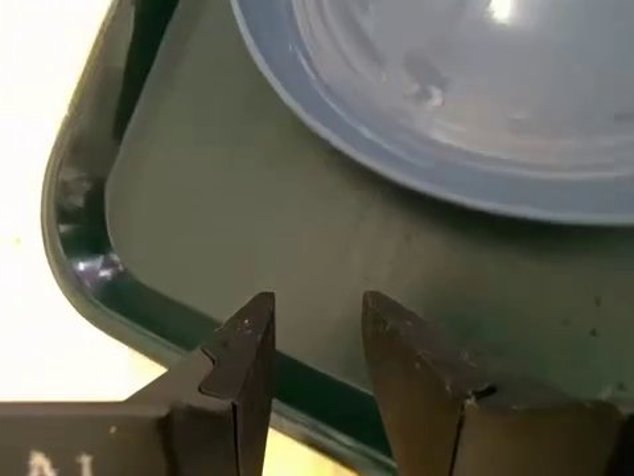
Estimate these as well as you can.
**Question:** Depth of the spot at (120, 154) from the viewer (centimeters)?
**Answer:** The depth is 22.0 cm.

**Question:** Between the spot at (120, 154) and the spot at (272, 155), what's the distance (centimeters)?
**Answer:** It's about 8.6 cm.

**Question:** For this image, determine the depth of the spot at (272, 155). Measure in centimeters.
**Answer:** I'd say 20.2 cm.

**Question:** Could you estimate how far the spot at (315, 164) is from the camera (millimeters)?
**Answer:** Looks like 196 mm.

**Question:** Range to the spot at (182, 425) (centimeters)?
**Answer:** It's roughly 3.7 cm from the lens.

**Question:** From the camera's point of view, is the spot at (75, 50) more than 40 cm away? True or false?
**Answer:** False.

